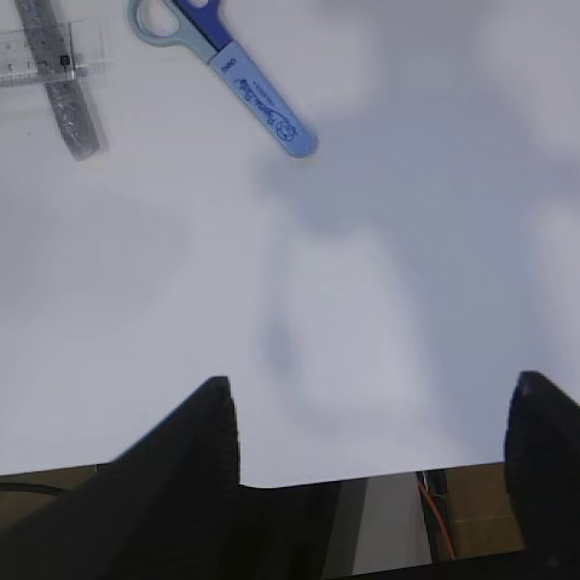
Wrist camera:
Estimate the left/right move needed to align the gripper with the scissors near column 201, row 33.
The horizontal offset in the image from the tool tip to the scissors near column 201, row 33 is 0.083 m to the left.
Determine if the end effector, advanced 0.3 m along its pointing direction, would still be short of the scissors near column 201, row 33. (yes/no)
no
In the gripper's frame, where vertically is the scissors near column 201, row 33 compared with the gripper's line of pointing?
Viewed through the wrist-mounted camera, the scissors near column 201, row 33 are displaced vertically from the gripper's boresight by 0.055 m up.
